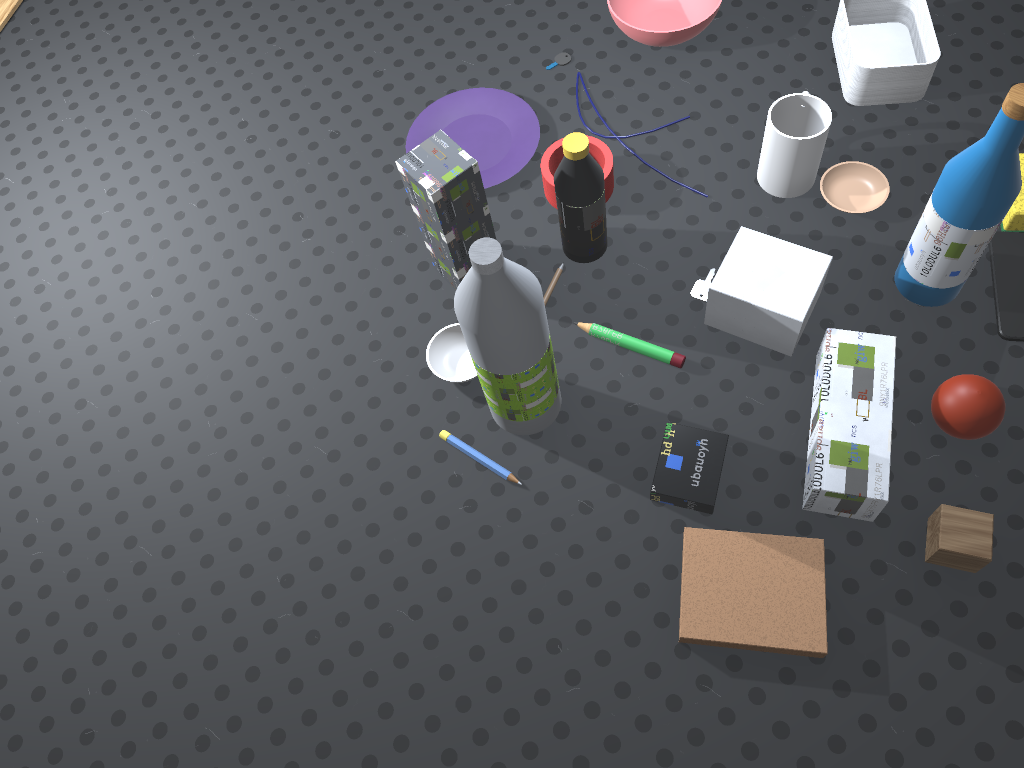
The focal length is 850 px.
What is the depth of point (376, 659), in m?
0.915
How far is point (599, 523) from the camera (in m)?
0.951
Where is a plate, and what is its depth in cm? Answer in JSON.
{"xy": [483, 129], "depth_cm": 124.3}
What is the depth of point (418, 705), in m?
0.887
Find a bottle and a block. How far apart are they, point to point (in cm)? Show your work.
Bottle: pixel (581, 201), depth ~ 100.5 cm
Block: pixel (959, 538), depth ~ 84.5 cm
Gap in the image plane ~ 52.0 cm
Depth gap = 100.5 - 84.5 = 16.0 cm
Straight-line distance = sqrt(gap in the image plane**2 + depth gap**2) = sqrt(52.0**2 + 16.0**2) = 54.4 cm
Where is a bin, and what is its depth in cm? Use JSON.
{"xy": [884, 45], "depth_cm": 121.7}
